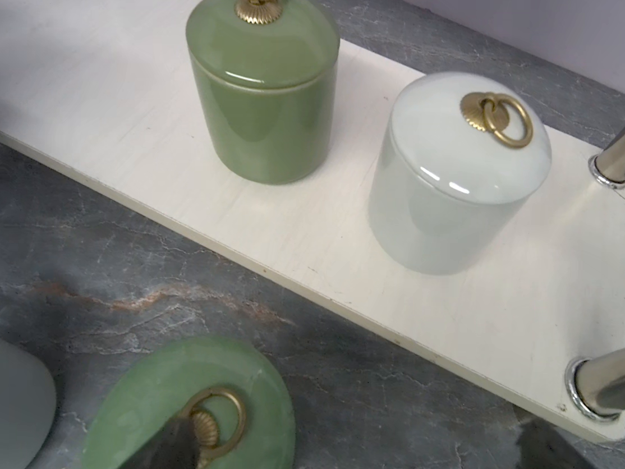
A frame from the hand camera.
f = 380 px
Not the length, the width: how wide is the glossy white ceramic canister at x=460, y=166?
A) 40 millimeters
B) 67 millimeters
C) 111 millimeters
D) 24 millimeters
B) 67 millimeters
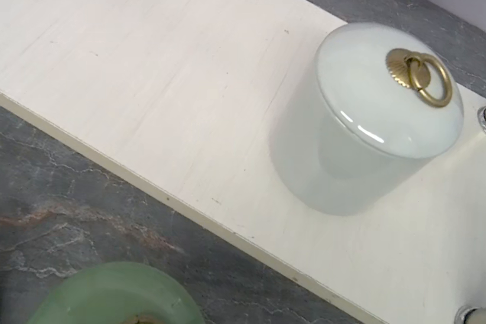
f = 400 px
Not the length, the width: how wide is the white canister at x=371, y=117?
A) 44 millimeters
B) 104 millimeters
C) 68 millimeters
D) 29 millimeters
C) 68 millimeters
